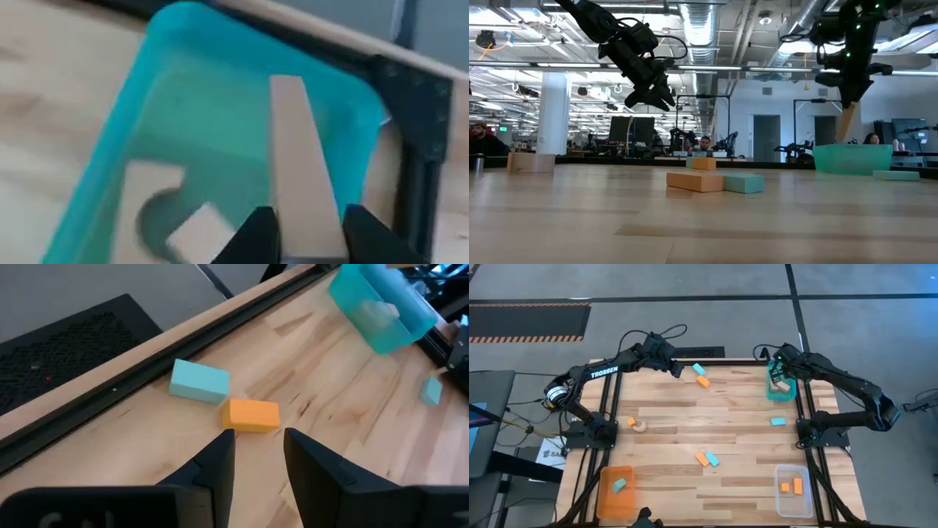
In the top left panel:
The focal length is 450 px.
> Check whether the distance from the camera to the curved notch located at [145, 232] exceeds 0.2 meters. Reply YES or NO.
YES.
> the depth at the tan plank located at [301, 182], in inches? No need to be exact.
4 inches.
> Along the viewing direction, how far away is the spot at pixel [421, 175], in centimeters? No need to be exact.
29 centimeters.
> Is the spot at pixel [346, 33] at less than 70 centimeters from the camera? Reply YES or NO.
YES.
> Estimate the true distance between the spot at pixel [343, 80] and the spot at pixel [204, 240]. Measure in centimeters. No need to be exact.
11 centimeters.
